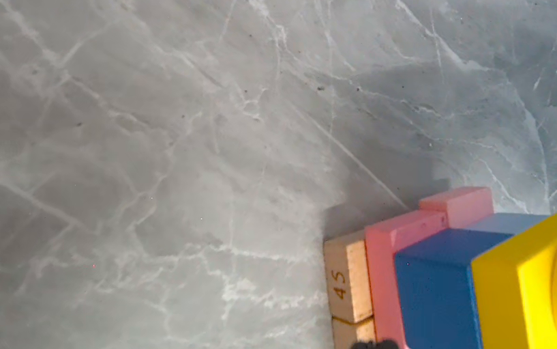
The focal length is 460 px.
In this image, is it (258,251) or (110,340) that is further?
(258,251)

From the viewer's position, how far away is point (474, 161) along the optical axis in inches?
8.56

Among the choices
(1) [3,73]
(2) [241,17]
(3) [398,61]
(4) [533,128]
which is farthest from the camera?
(4) [533,128]

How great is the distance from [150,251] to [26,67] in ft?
0.181

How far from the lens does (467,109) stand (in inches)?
8.47

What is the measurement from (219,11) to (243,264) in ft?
0.253

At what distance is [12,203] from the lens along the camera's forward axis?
129 mm

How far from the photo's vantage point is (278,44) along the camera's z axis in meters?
0.163

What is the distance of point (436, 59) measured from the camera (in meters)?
0.204

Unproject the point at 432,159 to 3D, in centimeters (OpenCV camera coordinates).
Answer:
(7.1, -0.6, 20.2)

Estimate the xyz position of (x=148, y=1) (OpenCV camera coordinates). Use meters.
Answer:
(-0.037, -0.049, 0.143)

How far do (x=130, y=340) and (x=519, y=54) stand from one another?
0.229 m

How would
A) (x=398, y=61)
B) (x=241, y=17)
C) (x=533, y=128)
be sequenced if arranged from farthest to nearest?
(x=533, y=128)
(x=398, y=61)
(x=241, y=17)

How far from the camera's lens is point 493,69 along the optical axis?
227mm

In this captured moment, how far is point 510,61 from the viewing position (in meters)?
0.235

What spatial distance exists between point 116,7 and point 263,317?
3.92 inches

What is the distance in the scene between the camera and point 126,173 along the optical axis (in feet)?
0.462

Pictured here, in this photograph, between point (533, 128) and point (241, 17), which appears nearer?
point (241, 17)

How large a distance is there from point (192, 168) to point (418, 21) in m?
0.120

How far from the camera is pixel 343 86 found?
0.583ft

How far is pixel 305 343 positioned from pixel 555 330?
0.272 ft

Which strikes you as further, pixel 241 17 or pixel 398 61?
pixel 398 61

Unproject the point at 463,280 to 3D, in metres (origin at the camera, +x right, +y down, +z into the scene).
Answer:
(0.052, 0.028, 0.126)
